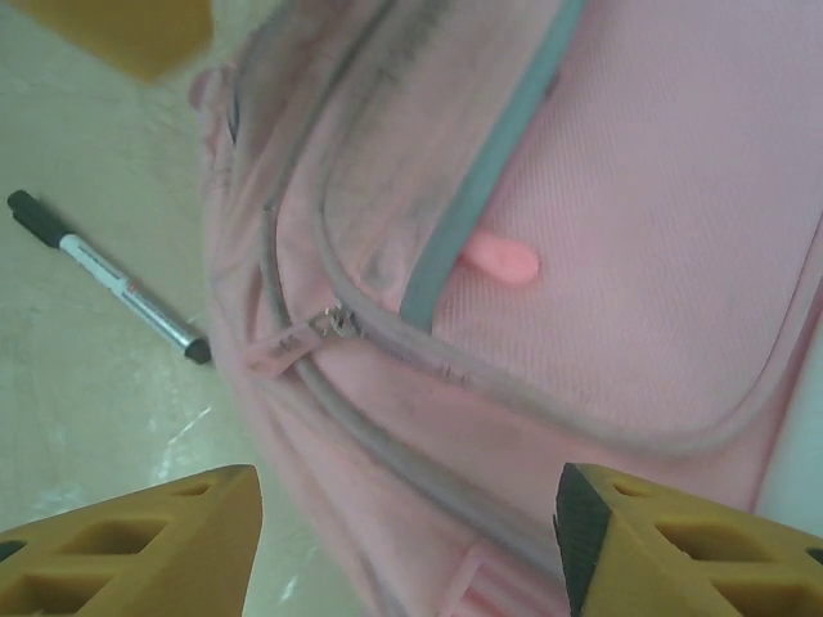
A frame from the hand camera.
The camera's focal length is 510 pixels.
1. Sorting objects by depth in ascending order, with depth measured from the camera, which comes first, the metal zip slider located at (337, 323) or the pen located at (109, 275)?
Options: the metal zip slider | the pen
the metal zip slider
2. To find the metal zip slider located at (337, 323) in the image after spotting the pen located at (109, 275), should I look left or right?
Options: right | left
right
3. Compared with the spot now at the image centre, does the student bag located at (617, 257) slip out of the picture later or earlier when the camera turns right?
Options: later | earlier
later
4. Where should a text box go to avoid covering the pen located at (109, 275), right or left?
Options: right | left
right
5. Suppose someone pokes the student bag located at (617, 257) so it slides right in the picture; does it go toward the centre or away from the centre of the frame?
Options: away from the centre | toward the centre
away from the centre
